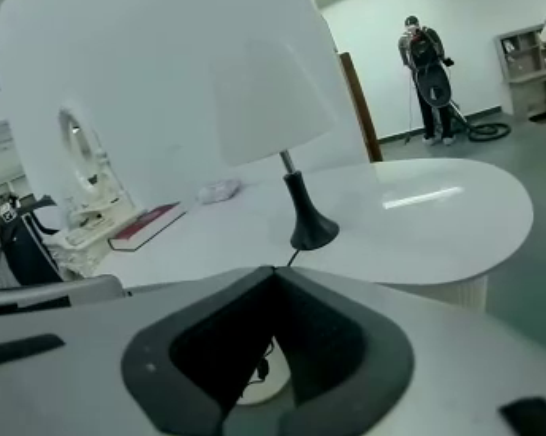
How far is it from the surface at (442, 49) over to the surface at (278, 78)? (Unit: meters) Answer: 2.84
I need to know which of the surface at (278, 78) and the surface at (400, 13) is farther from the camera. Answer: surface at (400, 13)
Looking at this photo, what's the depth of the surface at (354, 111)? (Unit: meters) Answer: 0.71
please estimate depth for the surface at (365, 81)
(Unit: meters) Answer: 2.59
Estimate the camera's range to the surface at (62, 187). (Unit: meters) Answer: 1.76
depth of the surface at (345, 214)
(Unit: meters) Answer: 0.50
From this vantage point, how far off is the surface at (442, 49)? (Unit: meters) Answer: 1.83
